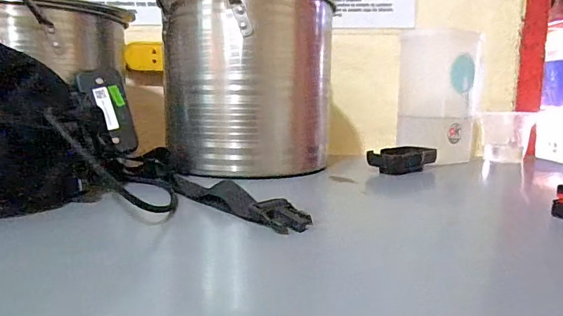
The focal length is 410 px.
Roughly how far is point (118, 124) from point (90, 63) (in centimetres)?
11.4

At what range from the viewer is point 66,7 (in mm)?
498

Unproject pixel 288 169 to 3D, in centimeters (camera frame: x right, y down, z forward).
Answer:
(0.9, 1.5, 53.0)

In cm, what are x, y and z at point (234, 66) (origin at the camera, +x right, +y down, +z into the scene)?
(-5.9, -11.4, 51.5)

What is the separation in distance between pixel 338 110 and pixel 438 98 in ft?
0.813

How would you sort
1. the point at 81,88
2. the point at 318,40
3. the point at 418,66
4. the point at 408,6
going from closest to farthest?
the point at 81,88, the point at 318,40, the point at 418,66, the point at 408,6

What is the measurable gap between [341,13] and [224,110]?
0.382 meters

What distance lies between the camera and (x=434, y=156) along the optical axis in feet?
1.866

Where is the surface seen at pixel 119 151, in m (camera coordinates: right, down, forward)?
(-0.187, -0.007, 0.472)

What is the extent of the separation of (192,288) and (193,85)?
28.1 cm

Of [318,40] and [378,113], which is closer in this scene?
[318,40]

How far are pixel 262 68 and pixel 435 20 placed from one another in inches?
17.03

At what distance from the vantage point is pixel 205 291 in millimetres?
575

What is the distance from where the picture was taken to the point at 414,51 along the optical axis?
1.934 ft

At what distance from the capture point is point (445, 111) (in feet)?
1.912

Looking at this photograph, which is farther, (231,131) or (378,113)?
(378,113)

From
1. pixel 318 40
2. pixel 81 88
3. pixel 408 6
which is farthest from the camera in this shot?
pixel 408 6

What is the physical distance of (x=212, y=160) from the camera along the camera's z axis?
20.09 inches

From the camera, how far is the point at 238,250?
565 millimetres

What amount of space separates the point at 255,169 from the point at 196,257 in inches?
6.21

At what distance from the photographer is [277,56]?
512mm

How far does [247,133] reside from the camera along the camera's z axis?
0.517m

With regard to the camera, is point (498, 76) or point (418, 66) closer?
point (418, 66)
